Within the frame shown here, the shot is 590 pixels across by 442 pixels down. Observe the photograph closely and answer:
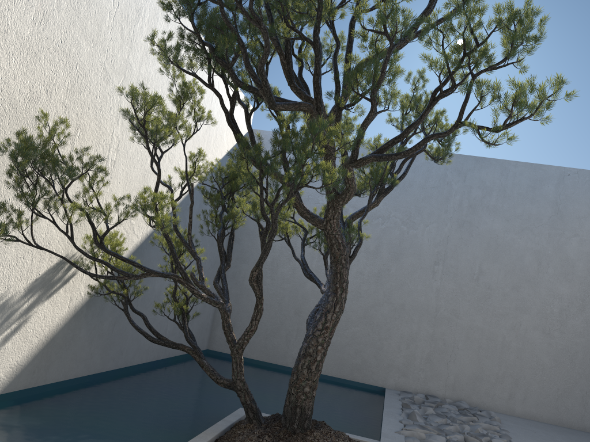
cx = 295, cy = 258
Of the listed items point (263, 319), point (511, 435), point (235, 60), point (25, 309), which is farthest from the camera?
point (263, 319)

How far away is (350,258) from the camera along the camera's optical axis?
3.18 metres

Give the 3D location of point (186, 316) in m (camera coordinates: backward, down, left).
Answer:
(-3.50, 0.40, 0.75)

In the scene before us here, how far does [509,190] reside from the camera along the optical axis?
566 cm

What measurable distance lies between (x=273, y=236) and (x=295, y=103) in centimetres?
67

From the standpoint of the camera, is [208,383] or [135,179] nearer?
[135,179]

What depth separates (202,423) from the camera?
3240 mm

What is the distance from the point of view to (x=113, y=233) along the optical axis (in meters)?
3.35

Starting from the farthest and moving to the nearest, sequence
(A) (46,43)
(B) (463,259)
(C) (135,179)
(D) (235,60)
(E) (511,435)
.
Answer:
(B) (463,259)
(E) (511,435)
(C) (135,179)
(A) (46,43)
(D) (235,60)

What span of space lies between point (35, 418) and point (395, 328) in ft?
12.9

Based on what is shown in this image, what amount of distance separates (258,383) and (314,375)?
2.12m

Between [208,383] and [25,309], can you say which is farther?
[208,383]

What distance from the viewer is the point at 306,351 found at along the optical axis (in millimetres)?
2877

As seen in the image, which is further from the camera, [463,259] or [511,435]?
[463,259]

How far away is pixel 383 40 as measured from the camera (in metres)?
2.16

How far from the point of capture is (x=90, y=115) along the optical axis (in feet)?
10.7

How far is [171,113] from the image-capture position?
2.98m

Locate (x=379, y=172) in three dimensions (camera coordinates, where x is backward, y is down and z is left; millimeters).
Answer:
(-3179, -531, -530)

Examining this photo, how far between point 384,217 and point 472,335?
1628 millimetres

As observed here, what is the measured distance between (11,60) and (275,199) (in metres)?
1.51

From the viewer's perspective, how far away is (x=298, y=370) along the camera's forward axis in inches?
113

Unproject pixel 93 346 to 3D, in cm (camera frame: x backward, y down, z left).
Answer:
(-374, 65, 148)

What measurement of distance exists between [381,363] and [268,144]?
116 inches
